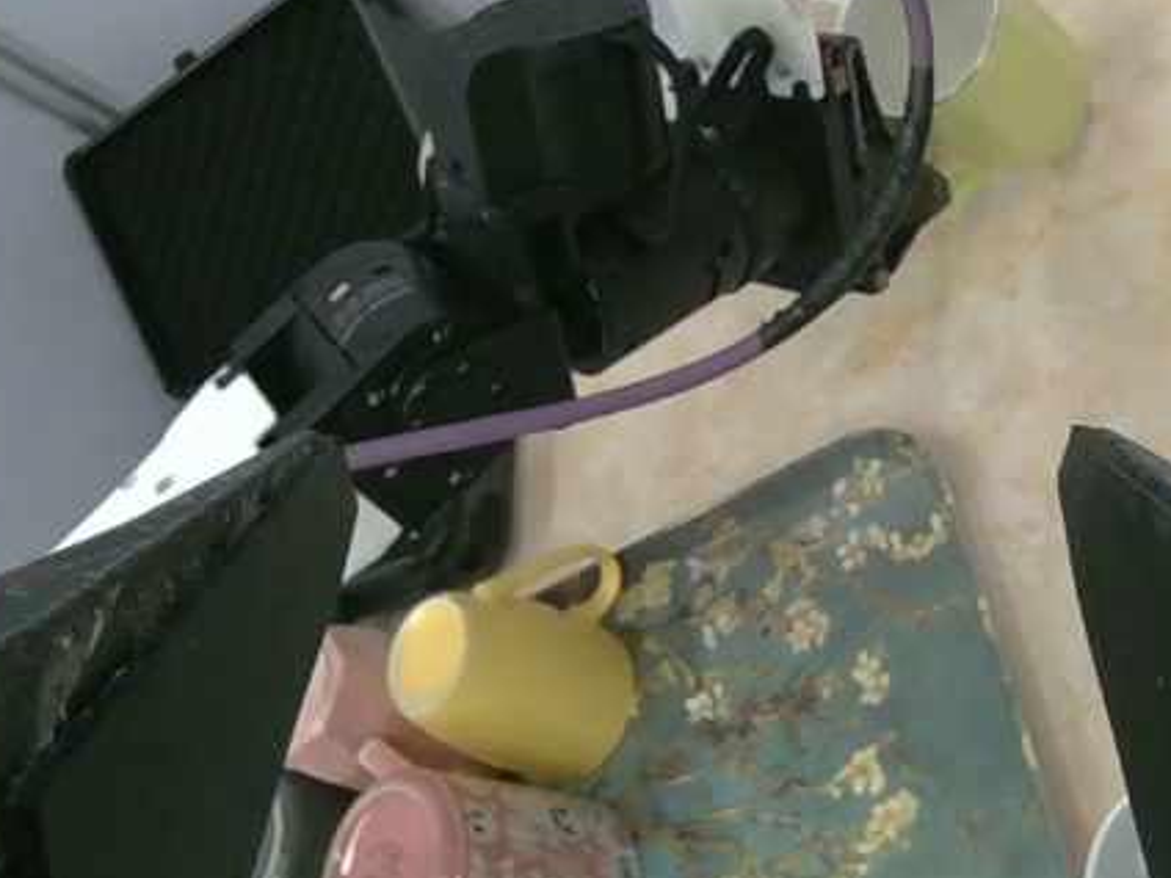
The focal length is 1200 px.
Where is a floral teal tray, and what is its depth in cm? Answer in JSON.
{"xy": [818, 777], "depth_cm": 52.6}
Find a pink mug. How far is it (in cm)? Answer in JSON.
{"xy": [470, 860], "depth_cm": 47.9}
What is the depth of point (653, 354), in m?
0.716
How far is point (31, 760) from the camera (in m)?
0.080
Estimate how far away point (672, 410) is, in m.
0.686
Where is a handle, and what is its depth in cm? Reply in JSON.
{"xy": [550, 561], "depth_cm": 59.7}
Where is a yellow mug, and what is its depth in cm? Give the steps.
Position in the image: (512, 677)
Edge pixels: (390, 687), (629, 655)
Apparent span = sqrt((629 - 390)**2 + (687 - 655)**2) = 241 px
True span ~ 11.9 cm
Depth = focal length * true span / apparent span = 1200 * 11.9 / 241 = 59.3 cm
